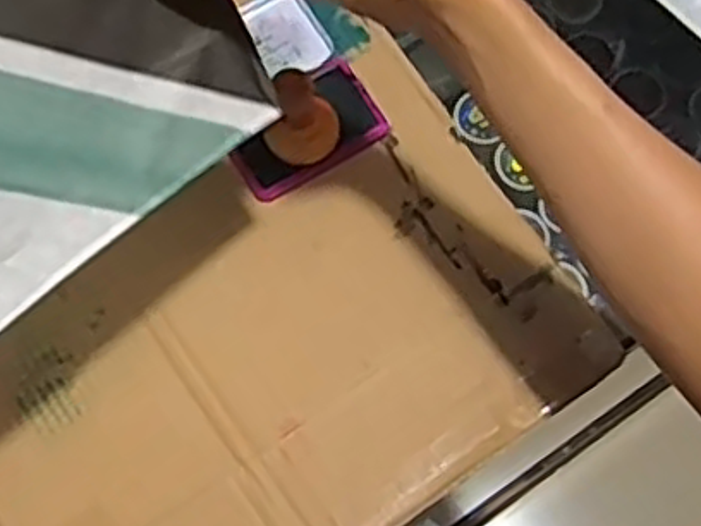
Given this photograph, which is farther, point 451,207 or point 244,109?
point 451,207

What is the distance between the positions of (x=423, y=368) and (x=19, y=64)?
30.3 centimetres

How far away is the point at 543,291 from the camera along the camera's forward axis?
0.636 metres

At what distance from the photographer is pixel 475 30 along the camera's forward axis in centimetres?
43.7

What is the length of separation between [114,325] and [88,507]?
0.115 meters

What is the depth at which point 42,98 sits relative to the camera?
0.452m

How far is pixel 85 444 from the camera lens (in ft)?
2.059

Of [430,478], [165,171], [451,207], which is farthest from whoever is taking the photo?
[451,207]

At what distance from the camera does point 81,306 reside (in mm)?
653

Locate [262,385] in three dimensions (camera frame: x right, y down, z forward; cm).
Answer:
(-5.5, 7.8, 63.1)

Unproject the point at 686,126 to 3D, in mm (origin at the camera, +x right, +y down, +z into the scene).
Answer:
(323, -132, 937)

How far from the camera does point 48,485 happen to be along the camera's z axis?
620mm

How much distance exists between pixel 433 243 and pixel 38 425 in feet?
0.895

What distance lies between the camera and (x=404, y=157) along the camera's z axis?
26.75 inches

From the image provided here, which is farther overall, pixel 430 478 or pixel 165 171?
pixel 430 478

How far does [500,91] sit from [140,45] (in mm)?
166

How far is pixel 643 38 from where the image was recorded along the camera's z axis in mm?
948

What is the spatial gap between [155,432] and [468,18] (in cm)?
33.4

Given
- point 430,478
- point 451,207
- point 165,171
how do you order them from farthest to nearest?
point 451,207 → point 430,478 → point 165,171

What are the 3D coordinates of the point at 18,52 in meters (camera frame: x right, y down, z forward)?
(-0.140, -0.089, 0.444)

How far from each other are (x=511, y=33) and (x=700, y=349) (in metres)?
0.162

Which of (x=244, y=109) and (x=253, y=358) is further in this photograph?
(x=253, y=358)

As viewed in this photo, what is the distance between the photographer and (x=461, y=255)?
65.0cm
